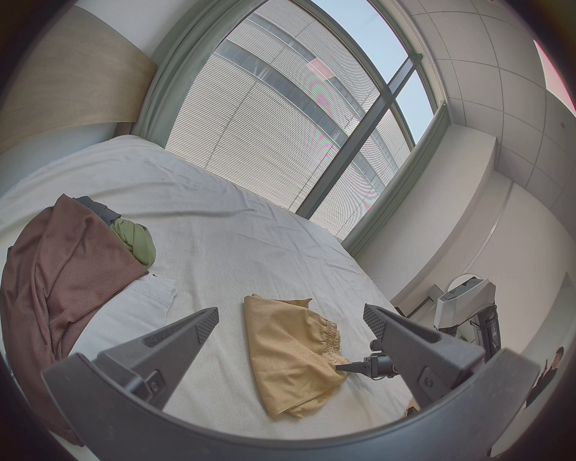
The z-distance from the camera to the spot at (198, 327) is 0.066 metres.
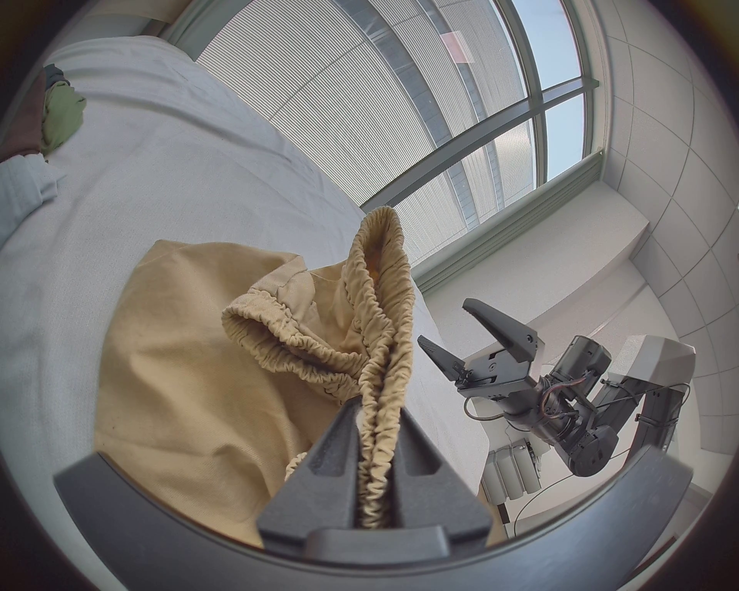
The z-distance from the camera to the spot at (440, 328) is 1.860 metres.
